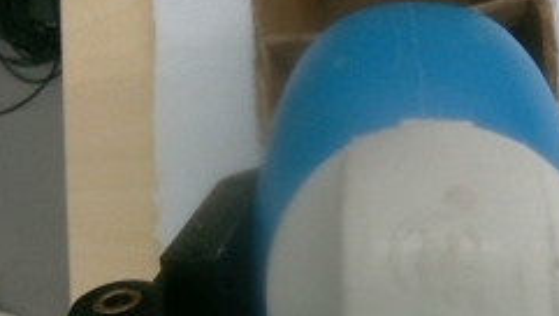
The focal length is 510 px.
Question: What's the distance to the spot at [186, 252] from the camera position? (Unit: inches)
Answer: It's roughly 3.0 in from the lens.

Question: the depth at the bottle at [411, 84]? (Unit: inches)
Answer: Close to 2.7 in.

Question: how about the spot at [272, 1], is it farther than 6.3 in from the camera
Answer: Yes.

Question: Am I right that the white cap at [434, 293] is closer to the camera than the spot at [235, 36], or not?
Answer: Yes.

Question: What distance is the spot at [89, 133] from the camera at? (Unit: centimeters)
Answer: Looks like 41.3 cm.

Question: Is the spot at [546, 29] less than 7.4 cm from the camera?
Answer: No.

